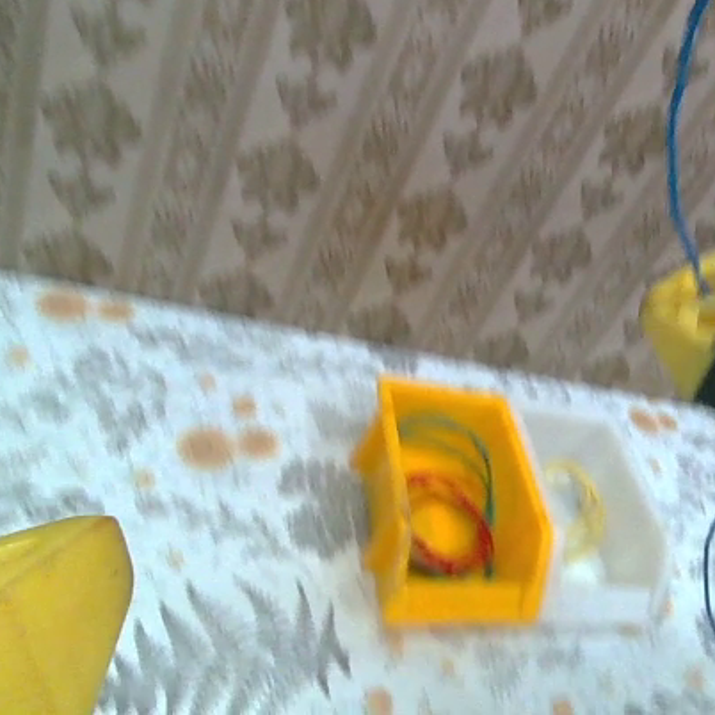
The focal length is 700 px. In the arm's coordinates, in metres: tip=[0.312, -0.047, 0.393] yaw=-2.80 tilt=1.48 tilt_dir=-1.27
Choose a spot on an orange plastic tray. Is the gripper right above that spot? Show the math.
Orange plastic tray: at (392, 538)
Going straight down, the gripper lands: below the picture
Gap right in the picture ≈ 0.081 m
Gap up in the picture ≈ 0.252 m
Picture right, in the arm's axes = (cos(yaw), sin(yaw)) = (cos(-2.80), sin(-2.80)) = (-0.942, -0.335)
Picture up, in the arm's axes = (-sin(yaw), cos(yaw)) = (0.335, -0.942)
Move = gap right * picture right + gap up * picture up = 0.081 * (-0.942, -0.335) + 0.252 * (0.335, -0.942) = (0.008, -0.265) m
New position = tip + move = (0.312, -0.047) + (0.008, -0.265) = (0.320, -0.312) m
Distance to move = sqrt(0.008^2 + (-0.265)^2) = 0.265 m
Lined up (within 0.02 m)? 0.265 >= 0.02, so no
